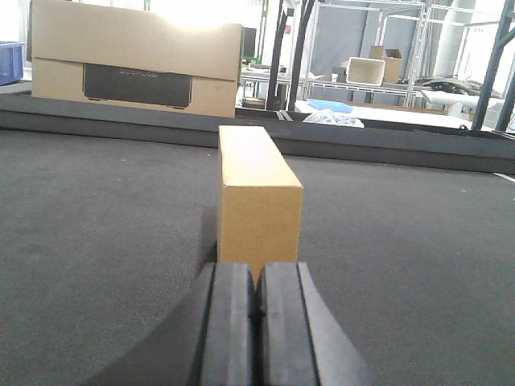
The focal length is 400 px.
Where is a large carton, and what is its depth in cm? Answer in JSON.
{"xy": [121, 56], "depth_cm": 92.0}
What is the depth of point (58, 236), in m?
0.479
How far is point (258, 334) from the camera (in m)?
0.085
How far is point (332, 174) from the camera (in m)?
0.864
